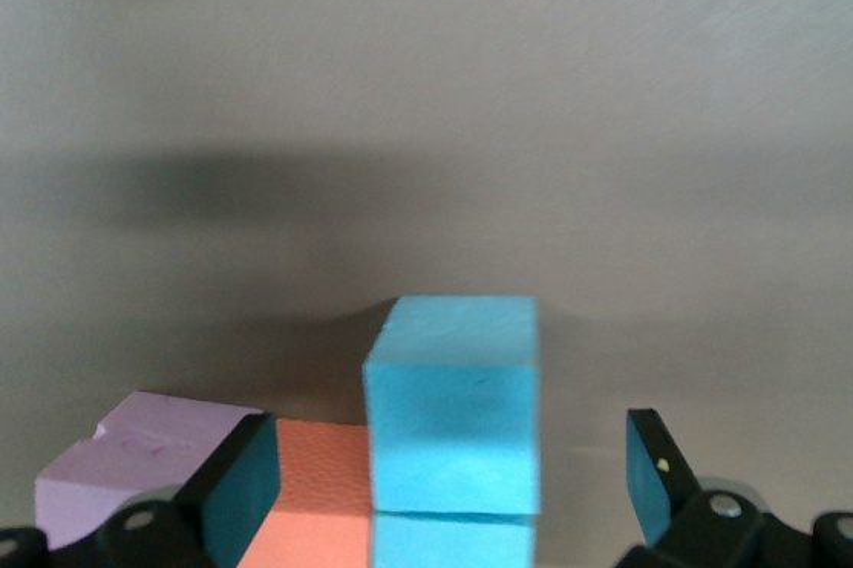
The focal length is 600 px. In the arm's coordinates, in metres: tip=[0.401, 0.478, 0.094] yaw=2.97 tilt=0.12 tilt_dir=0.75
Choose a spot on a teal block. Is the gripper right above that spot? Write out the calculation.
Teal block: pixel (451, 368)
Spot straight below the gripper: (466, 364)
Error right in the image ≈ -0.004 m
Error up in the image ≈ 0.000 m
Image right, in the arm's axes = (cos(yaw), sin(yaw)) = (cos(2.97), sin(2.97)) = (-0.985, 0.171)
Image up, in the arm's axes = (-sin(yaw), cos(yaw)) = (-0.171, -0.985)
Move = error right · image right + error up · image up = -0.004 · (-0.985, 0.171) + 0.000 · (-0.171, -0.985) = (0.004, -0.001) m
Goal = tip + move = (0.401, 0.478) + (0.004, -0.001) = (0.405, 0.477) m
Distance to move = √(0.004² + (-0.001)²) = 0.004 m
Lined up (within 0.02 m)? 0.004 < 0.02, so yes
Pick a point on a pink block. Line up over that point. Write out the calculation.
Pink block: pixel (147, 446)
Spot straight below the gripper: (466, 364)
Error right in the image ≈ -0.131 m
Error up in the image ≈ -0.050 m
Image right, in the arm's axes = (cos(yaw), sin(yaw)) = (cos(2.97), sin(2.97)) = (-0.985, 0.171)
Image up, in the arm's axes = (-sin(yaw), cos(yaw)) = (-0.171, -0.985)
Move = error right · image right + error up · image up = -0.131 · (-0.985, 0.171) + (-0.050) · (-0.171, -0.985) = (0.138, 0.027) m
Goal = tip + move = (0.401, 0.478) + (0.138, 0.027) = (0.539, 0.505) m
Distance to move = √(0.138² + 0.027²) = 0.141 m
Lined up before moving (within 0.02 m)? 0.141 ≥ 0.02, so no
